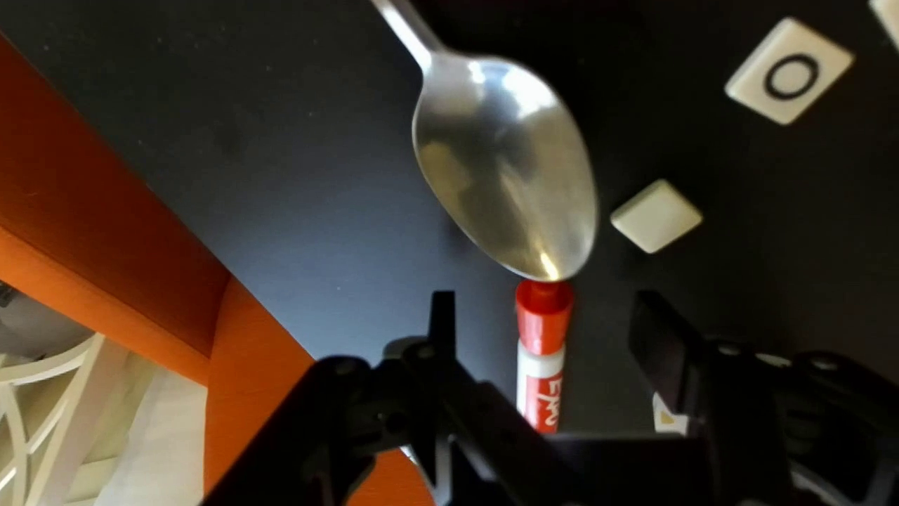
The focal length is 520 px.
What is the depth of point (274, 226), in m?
0.171
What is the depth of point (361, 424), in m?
0.113
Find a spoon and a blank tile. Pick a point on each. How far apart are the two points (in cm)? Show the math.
Spoon: pixel (506, 168), depth ~ 13.2 cm
Blank tile: pixel (657, 216), depth ~ 14.9 cm
Offset in the image plane ~ 4.7 cm
Depth offset = 14.9 - 13.2 = 1.7 cm
Straight-line distance = sqrt(offset in the image plane**2 + depth offset**2) = sqrt(4.7**2 + 1.7**2) = 5.0 cm
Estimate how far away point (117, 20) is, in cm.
12.6
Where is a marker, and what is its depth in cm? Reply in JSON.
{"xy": [541, 365], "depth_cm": 18.4}
